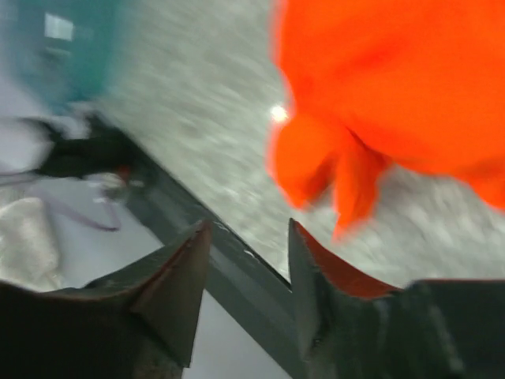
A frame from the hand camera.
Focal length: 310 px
[request] Is the orange cloth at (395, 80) within a radius of 9 centimetres around the gripper fingertips?
[A] Yes
[B] No
[reply] B
